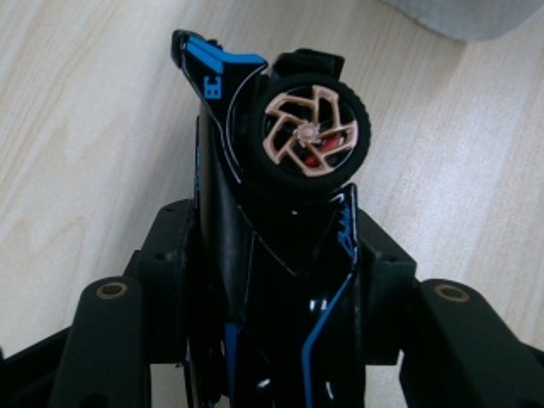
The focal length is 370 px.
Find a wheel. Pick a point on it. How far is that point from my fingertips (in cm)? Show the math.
Where the fingertips would meet: at (257, 228), depth ≈ 11.4 cm
Wheel: at (306, 135), depth ≈ 6.9 cm
Forward = object depth - fingertip depth = 6.9 - 11.4 = -4.5 cm
Right of the fingertips ≈ 0.5 cm
Down from the fingertips ≈ -2.0 cm
Total distance = sqrt(forward^2 + right^2 + down^2) = sqrt((-4.5)^2 + 0.5^2 + (-2.0)^2) = 4.9 cm
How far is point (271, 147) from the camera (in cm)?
6.9
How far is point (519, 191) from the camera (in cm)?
11.9
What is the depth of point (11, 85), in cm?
14.8
